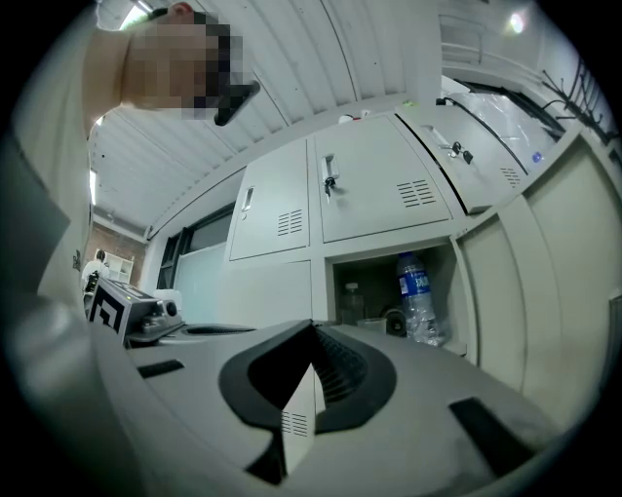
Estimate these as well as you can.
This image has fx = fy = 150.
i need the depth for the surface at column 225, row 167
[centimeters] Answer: 157.4 centimeters
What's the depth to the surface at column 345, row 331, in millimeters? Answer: 86 millimeters
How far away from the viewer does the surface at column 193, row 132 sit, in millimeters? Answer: 1081 millimeters
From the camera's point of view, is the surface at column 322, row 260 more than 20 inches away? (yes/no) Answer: no
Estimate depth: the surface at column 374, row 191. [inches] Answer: 11.4 inches
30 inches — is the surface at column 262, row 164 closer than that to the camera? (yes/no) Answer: yes
